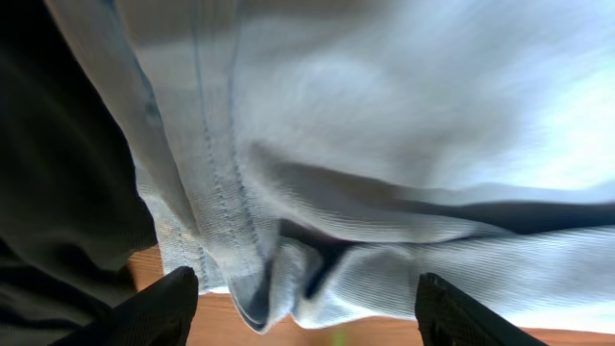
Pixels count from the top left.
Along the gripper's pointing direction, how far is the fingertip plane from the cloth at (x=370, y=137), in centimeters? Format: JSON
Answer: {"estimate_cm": 1.3}
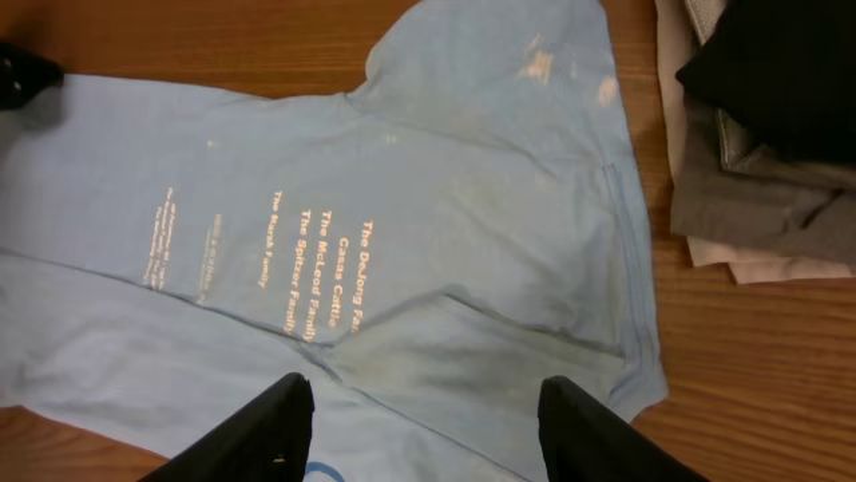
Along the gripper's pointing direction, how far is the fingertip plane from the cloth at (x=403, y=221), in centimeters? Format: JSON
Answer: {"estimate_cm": 25.9}
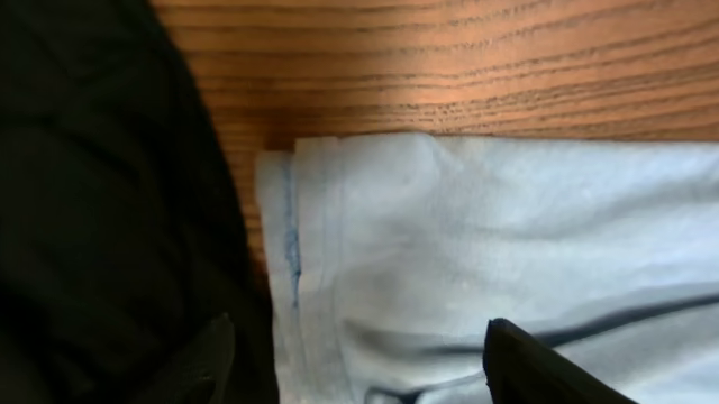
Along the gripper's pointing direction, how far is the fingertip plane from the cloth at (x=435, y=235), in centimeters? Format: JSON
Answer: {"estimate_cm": 6.4}
